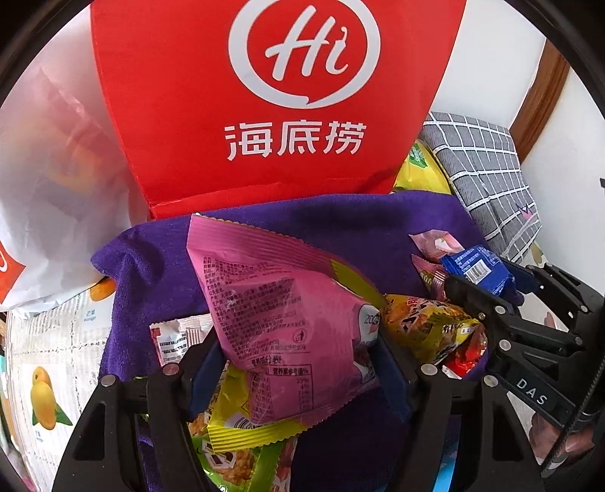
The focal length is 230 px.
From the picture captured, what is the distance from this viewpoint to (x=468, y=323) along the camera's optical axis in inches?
3.80

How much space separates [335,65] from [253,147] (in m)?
0.074

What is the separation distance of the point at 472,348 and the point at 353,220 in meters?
0.143

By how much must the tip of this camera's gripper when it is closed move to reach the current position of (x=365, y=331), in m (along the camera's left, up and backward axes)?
(-0.028, 0.007, 0.041)

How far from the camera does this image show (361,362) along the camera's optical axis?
0.091 m

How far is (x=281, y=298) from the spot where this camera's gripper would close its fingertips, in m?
0.052

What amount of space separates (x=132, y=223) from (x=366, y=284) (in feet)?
0.608

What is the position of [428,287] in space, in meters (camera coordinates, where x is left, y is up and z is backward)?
(-0.113, -0.021, -0.178)

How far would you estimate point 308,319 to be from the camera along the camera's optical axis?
0.271ft

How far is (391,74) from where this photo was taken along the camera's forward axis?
0.102 metres

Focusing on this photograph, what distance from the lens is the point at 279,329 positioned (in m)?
0.082

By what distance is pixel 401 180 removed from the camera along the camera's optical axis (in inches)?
8.78

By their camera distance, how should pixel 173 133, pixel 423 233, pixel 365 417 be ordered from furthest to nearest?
pixel 423 233 > pixel 365 417 > pixel 173 133

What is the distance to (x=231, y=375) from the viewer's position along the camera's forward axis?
0.091m

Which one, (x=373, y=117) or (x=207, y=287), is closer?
(x=207, y=287)

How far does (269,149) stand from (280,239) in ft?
0.251

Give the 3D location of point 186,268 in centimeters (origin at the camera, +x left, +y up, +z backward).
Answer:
(8.4, -0.4, -16.3)

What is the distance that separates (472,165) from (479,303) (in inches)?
9.53

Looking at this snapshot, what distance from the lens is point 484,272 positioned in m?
0.122

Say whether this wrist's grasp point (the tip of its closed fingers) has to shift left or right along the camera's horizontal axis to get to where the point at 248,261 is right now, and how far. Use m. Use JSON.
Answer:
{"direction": "left", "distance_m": 0.019}

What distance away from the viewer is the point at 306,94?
109mm

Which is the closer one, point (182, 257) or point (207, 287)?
point (207, 287)

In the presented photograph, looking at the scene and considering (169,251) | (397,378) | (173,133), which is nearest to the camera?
(397,378)

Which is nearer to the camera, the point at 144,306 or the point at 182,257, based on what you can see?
the point at 144,306

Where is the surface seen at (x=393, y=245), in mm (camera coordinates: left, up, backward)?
(-89, 16, -206)

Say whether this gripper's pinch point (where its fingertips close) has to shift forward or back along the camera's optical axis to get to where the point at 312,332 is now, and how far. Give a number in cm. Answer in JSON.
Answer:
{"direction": "back", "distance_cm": 4.9}

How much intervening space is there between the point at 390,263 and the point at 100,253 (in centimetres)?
24.0
